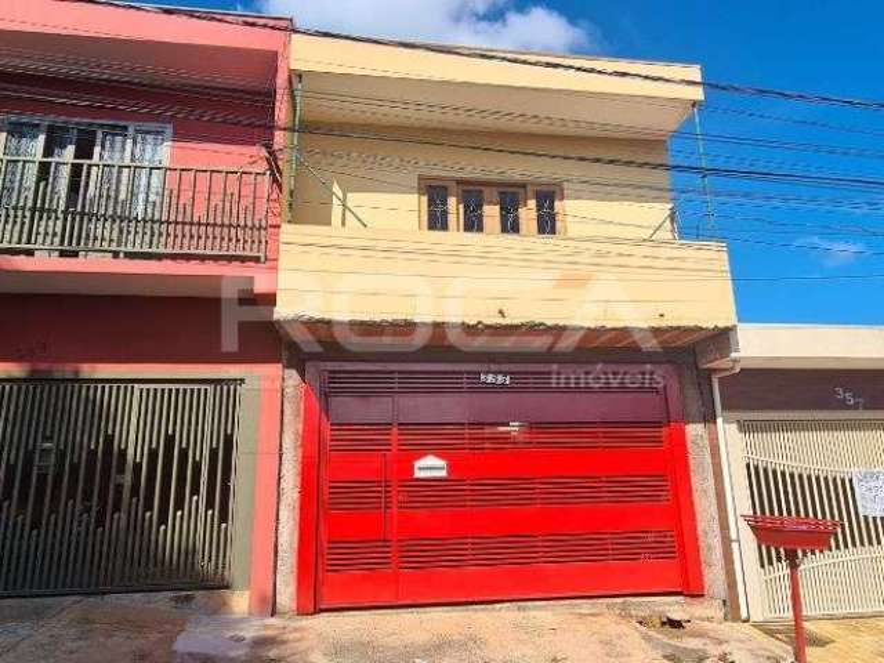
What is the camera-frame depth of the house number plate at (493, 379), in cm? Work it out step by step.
Edge pixels: (479, 378), (511, 380)
Real size across the line of sight: about 40.3 cm
Size in the image = sqrt((511 - 479)^2 + (380 - 378)^2) = 32 px
Focal length: about 590 px
Distance from the camera = focal length * real size / size in the image = 590 * 40.3 / 32 = 743.0 cm
